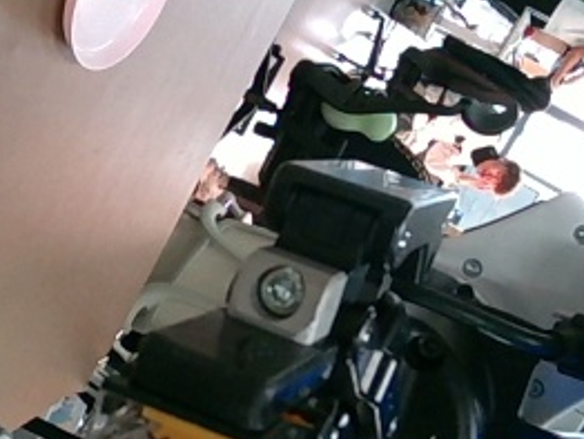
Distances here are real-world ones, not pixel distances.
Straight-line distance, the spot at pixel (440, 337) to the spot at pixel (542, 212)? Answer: ~7.2 centimetres
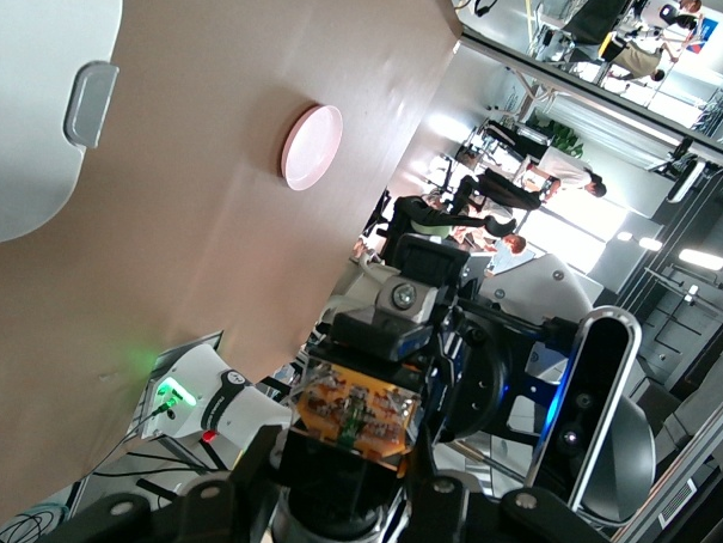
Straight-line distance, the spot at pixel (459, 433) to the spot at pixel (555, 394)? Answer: ~6.2 centimetres
